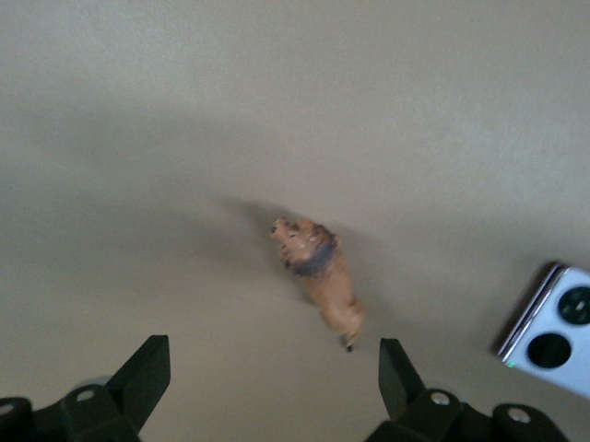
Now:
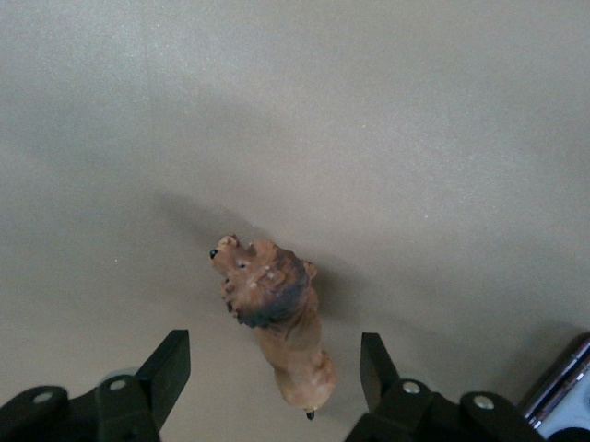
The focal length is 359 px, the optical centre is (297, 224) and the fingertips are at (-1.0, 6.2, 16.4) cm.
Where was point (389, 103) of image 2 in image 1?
[379, 109]
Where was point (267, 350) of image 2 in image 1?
[312, 291]
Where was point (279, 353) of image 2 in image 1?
[321, 292]
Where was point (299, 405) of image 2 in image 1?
[339, 331]
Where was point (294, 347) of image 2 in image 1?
[332, 289]
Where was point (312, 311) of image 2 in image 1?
[341, 264]
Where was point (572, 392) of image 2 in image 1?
[545, 306]
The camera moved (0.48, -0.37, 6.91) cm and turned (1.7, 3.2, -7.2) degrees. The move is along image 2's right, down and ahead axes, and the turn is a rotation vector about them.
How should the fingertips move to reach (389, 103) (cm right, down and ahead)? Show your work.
Same point in image 1: (379, 109)
Lens distortion: small
Corrected for the turn = (379, 109) rotated by (-1.7, -3.2, 7.2) degrees = (370, 132)
Shift in y = 132 − 103 = 29 px
Pixels from centre = 132 − 224 = -92 px
Depth = (focal length × move down − pixels from centre × move ahead) / shift = (359 × (-0.37) − (-92) × 6.91) / 29 = (-132.83 − (-635.72)) / 29 = 502.89 / 29 = 17.3 cm
Right of the camera = (x − centre x) × depth / focal length = (389 − 297) × 17.3 / 359 = 4.4 cm
Down from the camera = (y − centre y) × depth / focal length = (103 − 224) × 17.3 / 359 = -5.8 cm
From the fingertips = (right, down, depth) − fingertips = (4.4, -5.8, 17.3) − (-1.0, 6.2, 16.4) = (5.4, -12.0, 0.9) cm
Between the fingers? no
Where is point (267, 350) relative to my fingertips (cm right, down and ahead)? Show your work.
Same point in image 1: (312, 291)
Lens distortion: small
Corrected for the turn = (312, 291) rotated by (-1.7, -3.2, 7.2) degrees = (283, 302)
Shift in y = 302 − 350 = -48 px
Pixels from centre = 302 − 224 = 78 px
Depth = (focal length × move down − pixels from centre × move ahead) / shift = (359 × (-0.37) − 78 × 6.91) / (-48) = (-132.83 − 538.98) / (-48) = -671.81 / (-48) = 14.0 cm
Right of the camera = (x − centre x) × depth / focal length = (267 − 297) × 14.0 / 359 = -1.2 cm
Down from the camera = (y − centre y) × depth / focal length = (350 − 224) × 14.0 / 359 = 4.9 cm
From the fingertips = (right, down, depth) − fingertips = (-1.2, 4.9, 14.0) − (-1.0, 6.2, 16.4) = (-0.2, -1.3, -2.4) cm
Between the fingers? maybe
